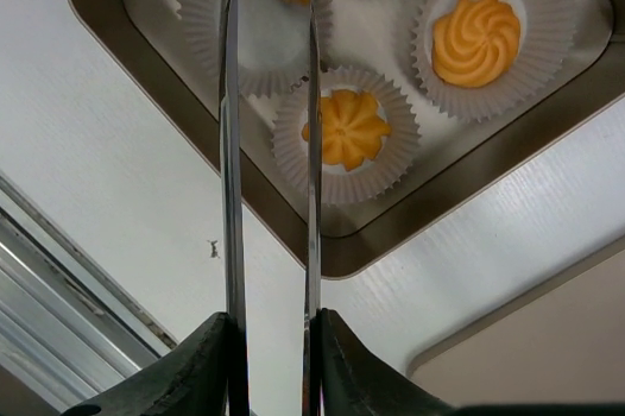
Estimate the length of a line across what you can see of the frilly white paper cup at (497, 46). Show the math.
Real size ≈ 6.8 cm
Edges: (414, 46), (572, 46)
Size in the image = 572 - 414 = 158 px
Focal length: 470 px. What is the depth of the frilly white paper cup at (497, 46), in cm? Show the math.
Depth = focal length * real size / size in the image = 470 * 6.8 / 158 = 20.2 cm
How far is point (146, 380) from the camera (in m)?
0.090
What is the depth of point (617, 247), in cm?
26.2
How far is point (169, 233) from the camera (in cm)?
29.7
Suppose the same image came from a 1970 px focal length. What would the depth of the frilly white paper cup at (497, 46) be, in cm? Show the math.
Depth = focal length * real size / size in the image = 1970 * 6.8 / 158 = 84.8 cm
